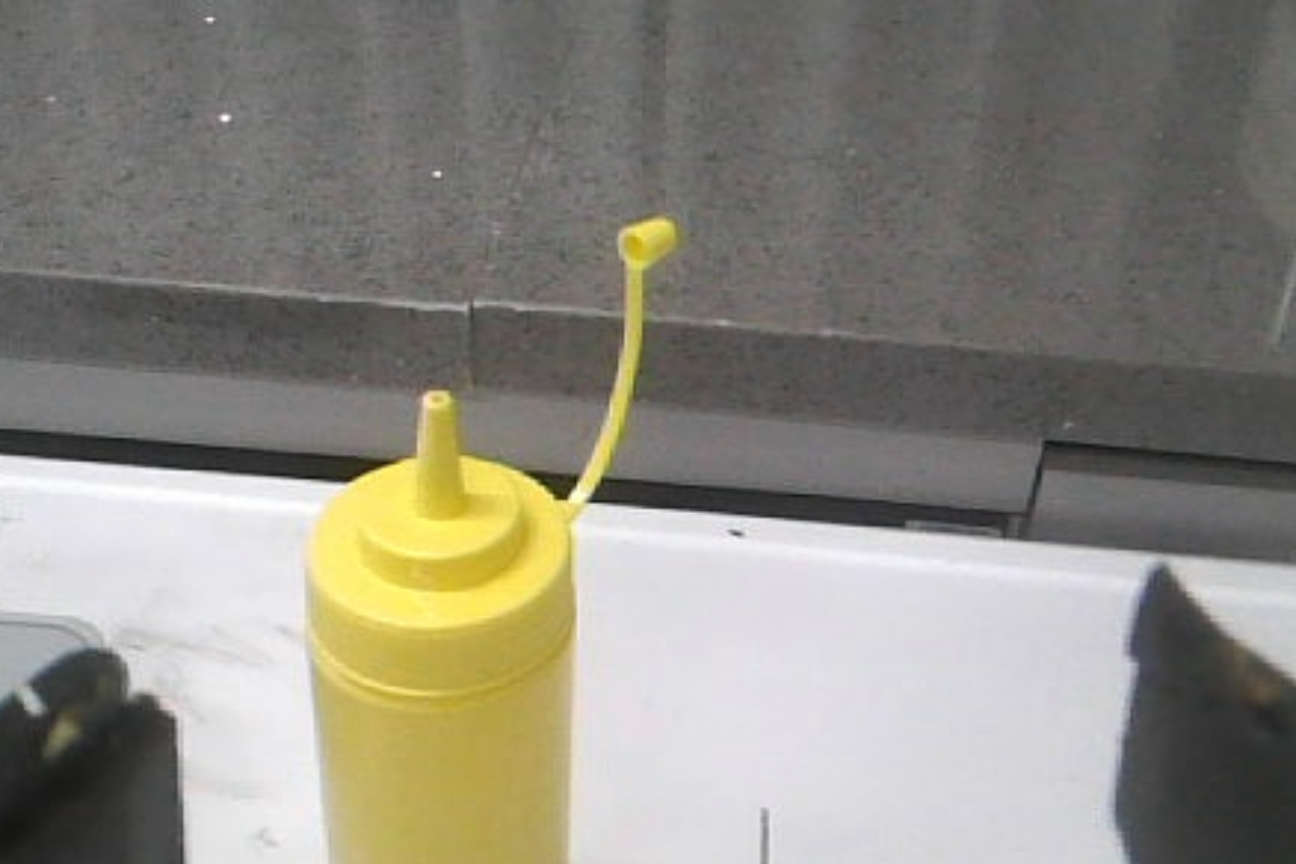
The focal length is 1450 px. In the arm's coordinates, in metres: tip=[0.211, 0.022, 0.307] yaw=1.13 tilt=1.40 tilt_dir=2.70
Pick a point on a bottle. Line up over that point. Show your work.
Bottle: at (445, 616)
Going straight down, the gripper lands: below the image
Offset right in the image: about -0.041 m
Offset up in the image: about 0.154 m
Image right, in the arm's axes = (cos(yaw), sin(yaw)) = (cos(1.13), sin(1.13)) = (0.427, 0.904)
Image up, in the arm's axes = (-sin(yaw), cos(yaw)) = (-0.904, 0.427)
Move = offset right * image right + offset up * image up = -0.041 * (0.427, 0.904) + 0.154 * (-0.904, 0.427) = (-0.157, 0.029) m
New position = tip + move = (0.211, 0.022) + (-0.157, 0.029) = (0.054, 0.051) m
Distance to move = sqrt((-0.157)^2 + 0.029^2) = 0.160 m
Lined up to begin with (within 0.02 m)? 0.160 >= 0.02, so no
